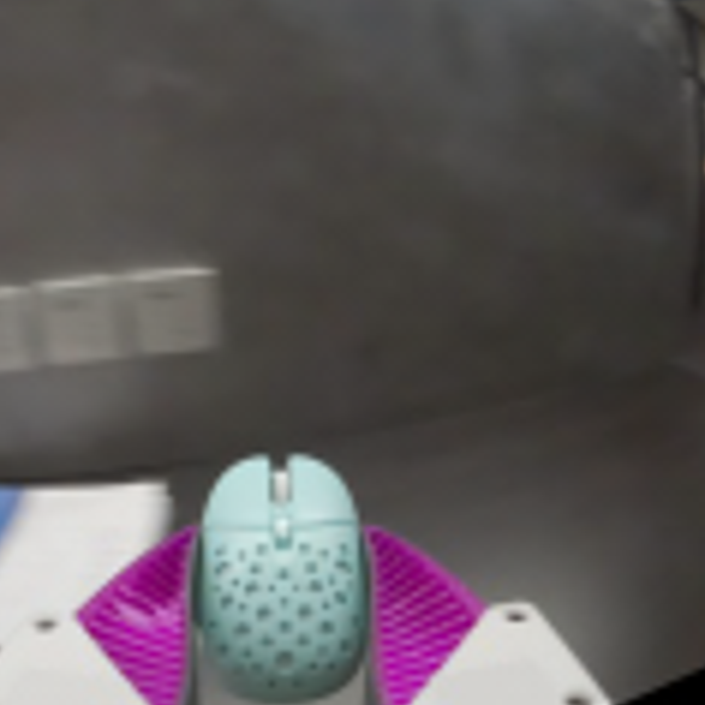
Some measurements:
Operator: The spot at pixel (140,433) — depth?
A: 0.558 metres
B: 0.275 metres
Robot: A
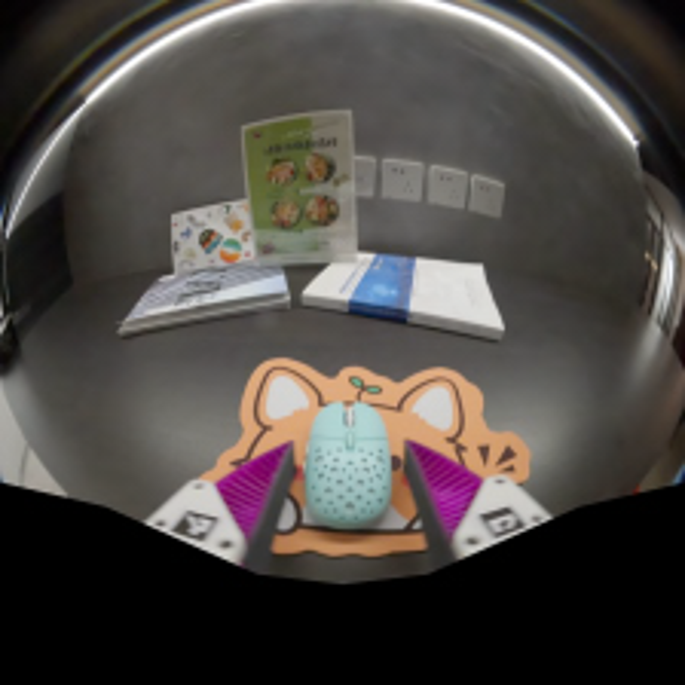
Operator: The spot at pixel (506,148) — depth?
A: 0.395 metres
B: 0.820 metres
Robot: A
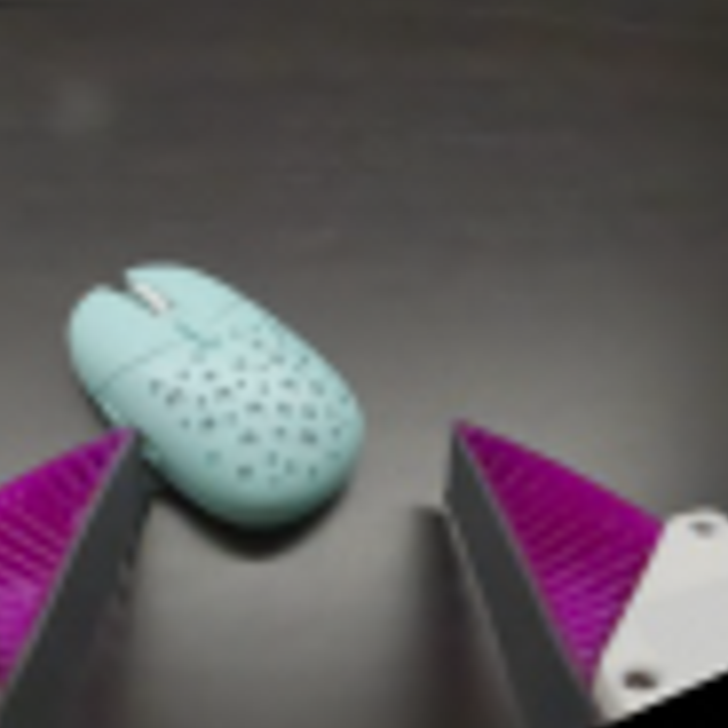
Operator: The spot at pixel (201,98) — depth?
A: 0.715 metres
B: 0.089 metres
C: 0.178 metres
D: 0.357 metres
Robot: D
